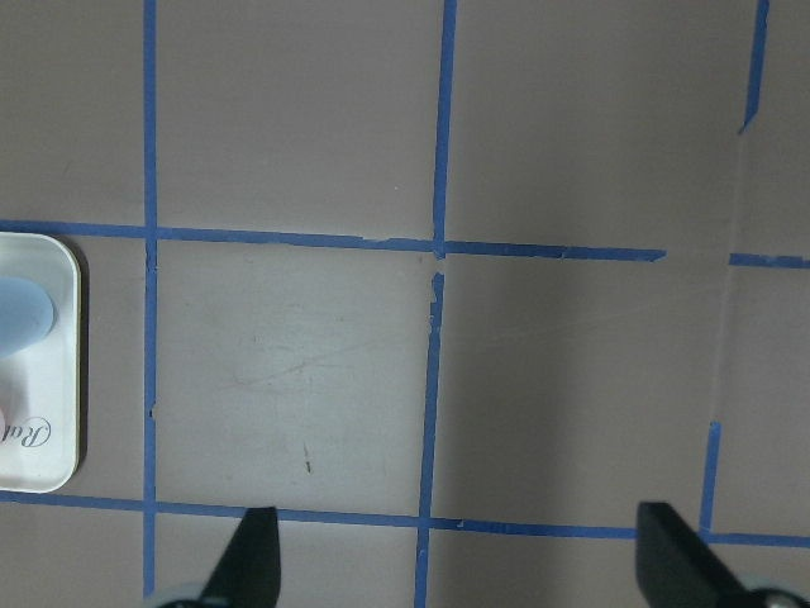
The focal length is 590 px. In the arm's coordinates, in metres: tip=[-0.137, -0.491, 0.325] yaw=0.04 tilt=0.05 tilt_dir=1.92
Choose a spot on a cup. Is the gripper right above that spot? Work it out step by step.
Cup: pixel (27, 307)
Going straight down, the gripper lands at: (433, 348)
Error right in the image ≈ -0.320 m
Error up in the image ≈ 0.045 m
Image right, in the arm's axes = (cos(yaw), sin(yaw)) = (cos(0.04), sin(0.04)) = (0.999, 0.040)
Image up, in the arm's axes = (-sin(yaw), cos(yaw)) = (-0.040, 0.999)
Move = error right × image right + error up × image up = -0.320 × (0.999, 0.040) + 0.045 × (-0.040, 0.999) = (-0.321, 0.032) m
New position = tip + move = (-0.137, -0.491) + (-0.321, 0.032) = (-0.458, -0.459) m
Length of the move = √((-0.321)² + 0.032²) = 0.323 m
Lined up (within 0.02 m)? 0.323 ≥ 0.02, so no
